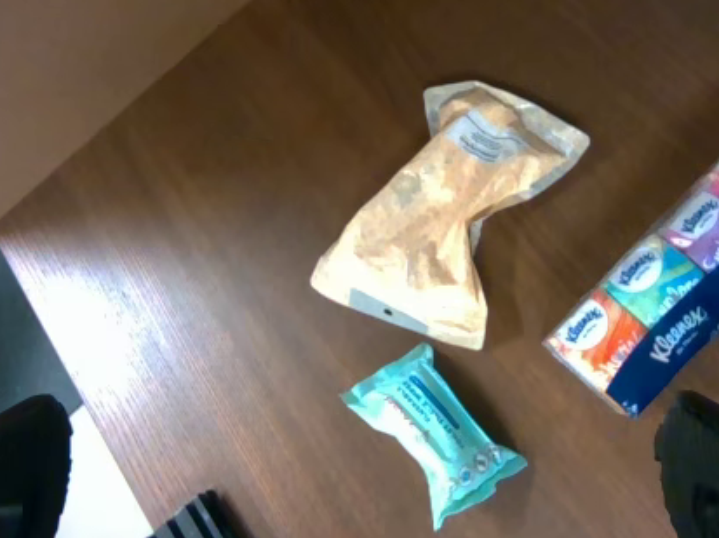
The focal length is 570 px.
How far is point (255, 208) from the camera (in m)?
0.515
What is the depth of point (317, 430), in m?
0.455
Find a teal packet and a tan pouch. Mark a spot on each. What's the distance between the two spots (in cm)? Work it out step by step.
Teal packet: at (403, 399), depth: about 40.8 cm
Tan pouch: at (394, 270), depth: about 44.8 cm
Offset in the image plane: about 9.0 cm
Depth offset = 44.8 - 40.8 = 4.0 cm
Total distance = sqrt(offset in the image plane^2 + depth offset^2) = sqrt(9.0^2 + 4.0^2) = 9.8 cm
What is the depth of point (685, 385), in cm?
40.5
